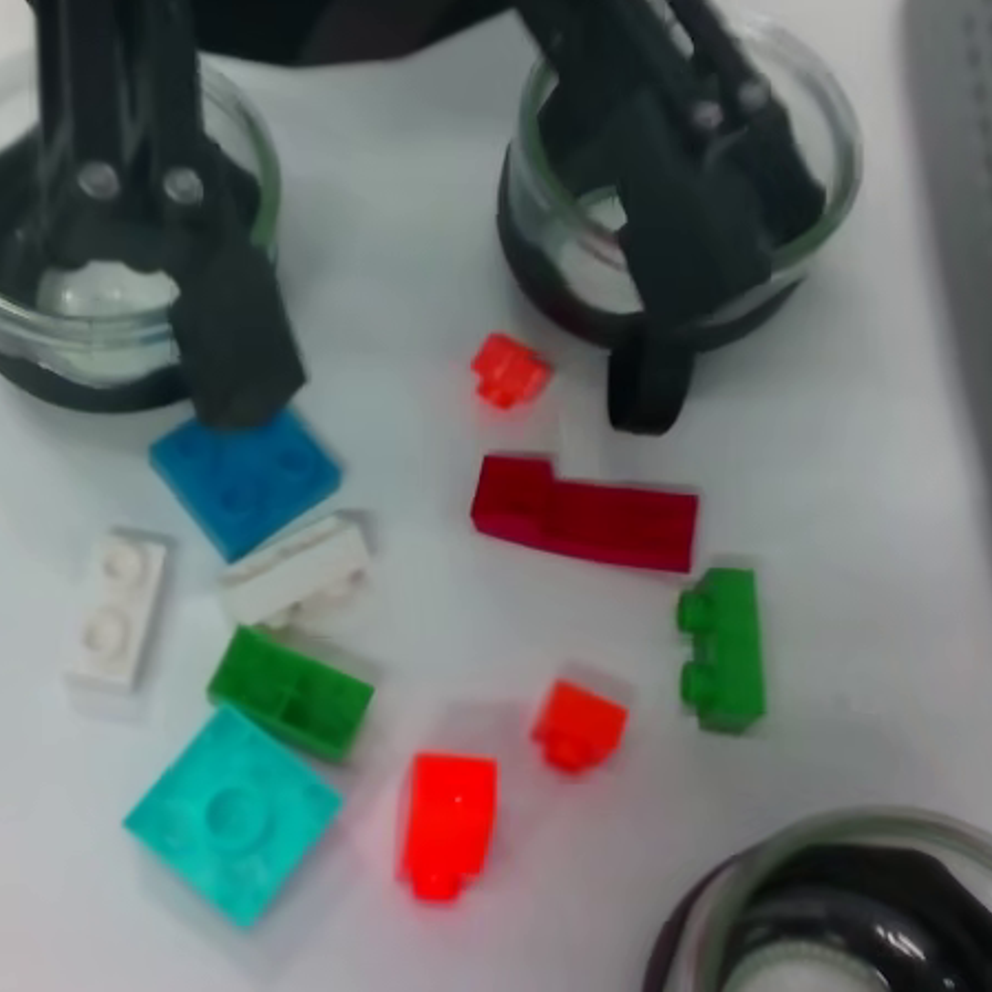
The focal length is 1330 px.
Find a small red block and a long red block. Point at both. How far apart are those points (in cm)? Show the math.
Small red block: pixel (579, 727), depth ≈ 27.3 cm
Long red block: pixel (451, 787), depth ≈ 25.1 cm
Gap in the image plane ≈ 2.9 cm
Depth gap = 27.3 - 25.1 = 2.2 cm
Straight-line distance = √(gap in the image plane² + depth gap²) = √(2.9² + 2.2²) = 3.6 cm
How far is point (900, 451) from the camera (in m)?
0.316
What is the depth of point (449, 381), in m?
0.319
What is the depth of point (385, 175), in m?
0.343
